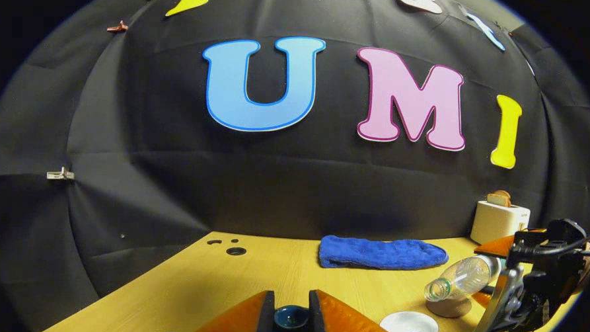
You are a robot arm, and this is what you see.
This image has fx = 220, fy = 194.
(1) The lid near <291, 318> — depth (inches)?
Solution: Roughly 4.0 inches.
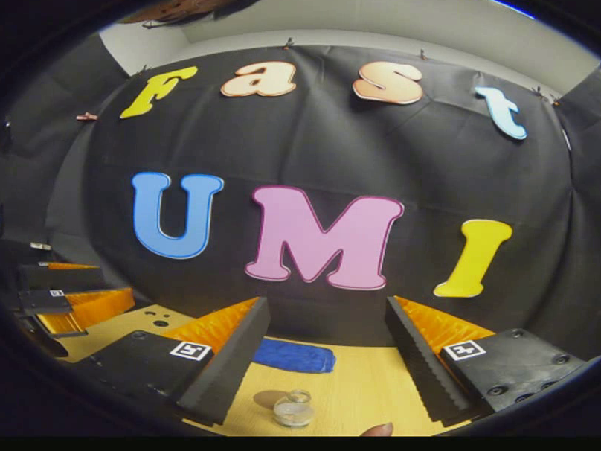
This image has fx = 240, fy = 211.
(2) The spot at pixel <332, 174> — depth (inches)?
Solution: Roughly 26.0 inches.
